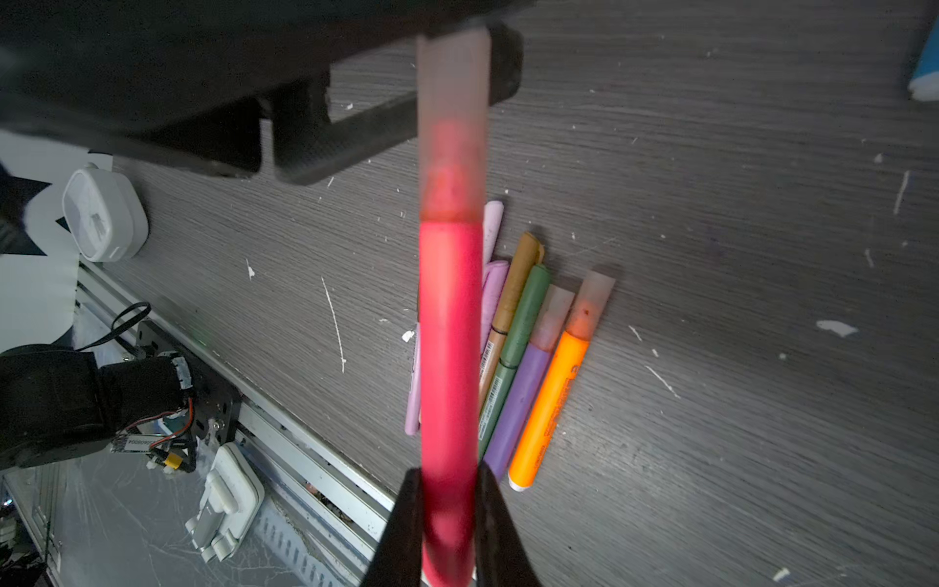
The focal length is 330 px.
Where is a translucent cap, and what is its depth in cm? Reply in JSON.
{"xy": [598, 284], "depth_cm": 18.5}
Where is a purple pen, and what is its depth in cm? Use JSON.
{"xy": [559, 298], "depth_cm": 18.9}
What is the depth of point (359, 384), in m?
0.272
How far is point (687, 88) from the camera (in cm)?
16.8
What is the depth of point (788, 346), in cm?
15.5
